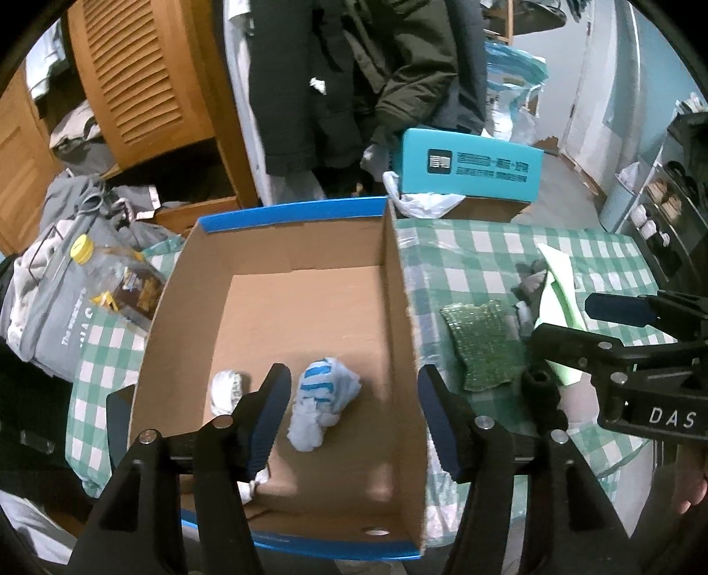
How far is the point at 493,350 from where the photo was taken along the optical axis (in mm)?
269

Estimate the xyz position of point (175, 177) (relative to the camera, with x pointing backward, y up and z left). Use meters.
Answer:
(-0.825, 0.476, 0.698)

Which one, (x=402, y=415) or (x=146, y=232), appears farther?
(x=146, y=232)

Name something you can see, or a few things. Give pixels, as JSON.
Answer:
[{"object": "grey garment", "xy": [53, 310]}, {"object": "cardboard box", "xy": [398, 310]}, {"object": "yellow cap", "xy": [82, 250]}]

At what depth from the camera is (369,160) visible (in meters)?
0.60

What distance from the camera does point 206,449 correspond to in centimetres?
6.0

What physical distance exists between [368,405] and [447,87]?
21.68 inches

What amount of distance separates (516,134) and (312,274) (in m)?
0.56

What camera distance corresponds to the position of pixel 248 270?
1.172 feet

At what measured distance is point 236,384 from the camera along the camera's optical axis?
0.774 feet

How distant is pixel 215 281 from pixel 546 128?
2007 mm

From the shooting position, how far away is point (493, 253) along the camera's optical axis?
14.19 inches

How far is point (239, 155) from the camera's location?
25.20 inches

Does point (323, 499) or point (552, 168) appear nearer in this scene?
point (323, 499)

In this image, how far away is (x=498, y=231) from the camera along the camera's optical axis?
0.37 meters

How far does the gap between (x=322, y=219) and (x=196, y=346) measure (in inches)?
7.91

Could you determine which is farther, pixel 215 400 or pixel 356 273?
pixel 356 273

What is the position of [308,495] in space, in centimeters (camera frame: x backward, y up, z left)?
(-21.1, -19.2, 4.3)
